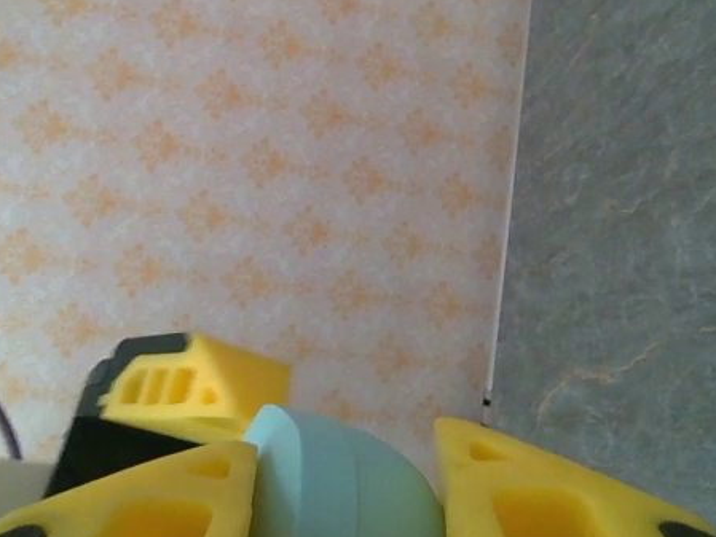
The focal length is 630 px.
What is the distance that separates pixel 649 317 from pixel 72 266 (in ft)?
1.874

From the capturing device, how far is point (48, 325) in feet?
2.202

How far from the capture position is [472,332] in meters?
0.811

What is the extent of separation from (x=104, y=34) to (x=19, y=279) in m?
0.285

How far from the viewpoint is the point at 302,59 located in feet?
2.410

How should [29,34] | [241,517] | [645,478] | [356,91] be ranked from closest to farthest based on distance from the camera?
[241,517] → [645,478] → [29,34] → [356,91]

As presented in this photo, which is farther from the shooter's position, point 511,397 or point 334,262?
point 334,262

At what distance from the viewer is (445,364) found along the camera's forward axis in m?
0.802

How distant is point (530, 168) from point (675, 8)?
230 millimetres

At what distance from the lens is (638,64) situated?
0.532 meters

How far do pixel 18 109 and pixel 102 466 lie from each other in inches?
23.27

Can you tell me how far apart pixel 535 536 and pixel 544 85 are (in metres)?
0.672

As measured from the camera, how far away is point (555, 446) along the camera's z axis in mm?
599

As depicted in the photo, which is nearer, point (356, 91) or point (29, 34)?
point (29, 34)

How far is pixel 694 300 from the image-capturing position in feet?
1.498

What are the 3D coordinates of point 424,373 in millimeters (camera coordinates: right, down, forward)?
(83, 131, 795)

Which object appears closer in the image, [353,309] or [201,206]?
[201,206]

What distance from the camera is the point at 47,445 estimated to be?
67.7 cm

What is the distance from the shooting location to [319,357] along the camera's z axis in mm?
757

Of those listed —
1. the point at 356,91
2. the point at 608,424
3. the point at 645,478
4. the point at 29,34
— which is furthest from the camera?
the point at 356,91

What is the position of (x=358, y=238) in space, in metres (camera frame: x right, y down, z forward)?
(0.000, -0.038, 0.764)

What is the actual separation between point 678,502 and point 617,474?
6.3 centimetres

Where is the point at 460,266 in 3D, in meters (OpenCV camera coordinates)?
(0.130, -0.003, 0.803)
